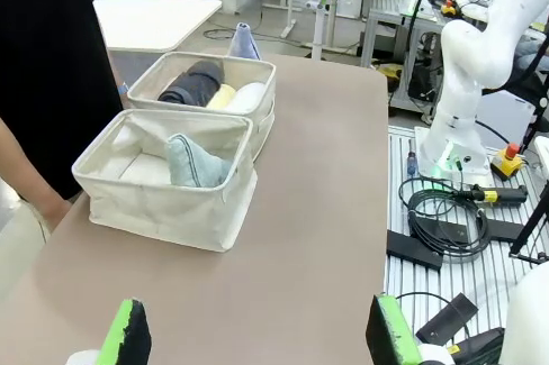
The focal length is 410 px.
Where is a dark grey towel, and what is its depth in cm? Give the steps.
Pixel: (196, 85)
Edges: (181, 75), (208, 102)
Size in pixels = sqrt((208 - 181)^2 + (102 - 75)^2) = 38 px
Physical size ≈ 8.3 cm
Distance from the camera = focal length * physical size / size in pixels = 410 * 8.3 / 38 = 89.6 cm
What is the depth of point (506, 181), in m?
1.030
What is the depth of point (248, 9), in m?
4.371
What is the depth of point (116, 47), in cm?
133.1
